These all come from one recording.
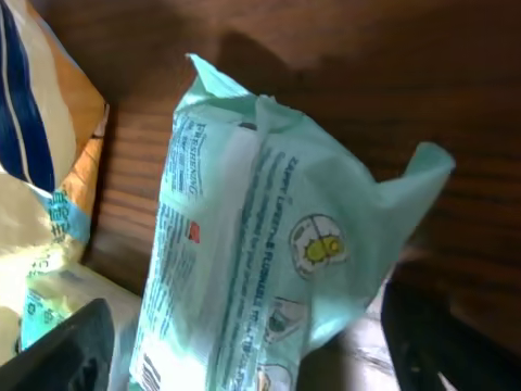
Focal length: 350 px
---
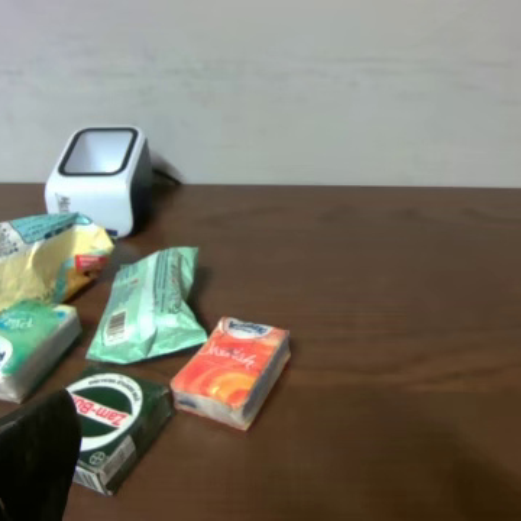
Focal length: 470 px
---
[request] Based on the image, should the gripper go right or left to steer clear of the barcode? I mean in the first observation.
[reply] Right
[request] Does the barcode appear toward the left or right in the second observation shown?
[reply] Left
